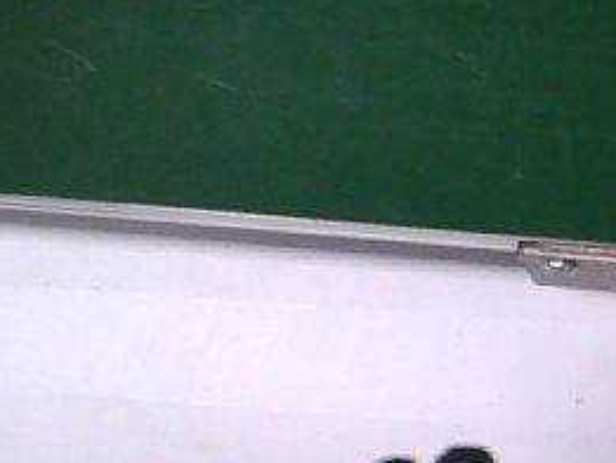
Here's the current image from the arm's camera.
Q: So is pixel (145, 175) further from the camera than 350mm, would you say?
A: no
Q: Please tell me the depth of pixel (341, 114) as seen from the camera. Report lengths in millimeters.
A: 254mm
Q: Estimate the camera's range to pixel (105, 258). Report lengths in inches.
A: 13.4in
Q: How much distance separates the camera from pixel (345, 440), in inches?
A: 12.5in
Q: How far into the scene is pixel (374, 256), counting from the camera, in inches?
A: 12.6in
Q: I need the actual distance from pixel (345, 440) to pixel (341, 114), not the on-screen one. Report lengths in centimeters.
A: 10.3cm
